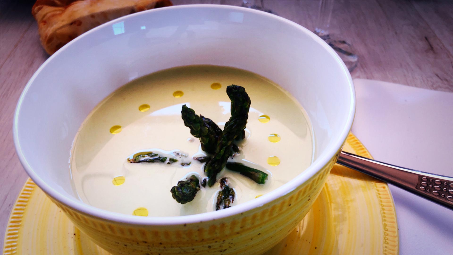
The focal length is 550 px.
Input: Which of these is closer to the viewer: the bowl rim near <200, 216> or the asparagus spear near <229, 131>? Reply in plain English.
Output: The bowl rim is closer to the camera.
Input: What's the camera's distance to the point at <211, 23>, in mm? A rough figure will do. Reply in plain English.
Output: Roughly 358 millimetres.
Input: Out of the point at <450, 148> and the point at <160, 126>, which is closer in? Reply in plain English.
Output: Going with the point at <160, 126>.
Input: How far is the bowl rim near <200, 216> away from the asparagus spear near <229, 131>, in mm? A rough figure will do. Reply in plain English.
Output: It comes to 72 millimetres.
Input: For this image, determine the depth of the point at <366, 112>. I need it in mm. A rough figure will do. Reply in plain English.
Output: About 411 millimetres from the camera.
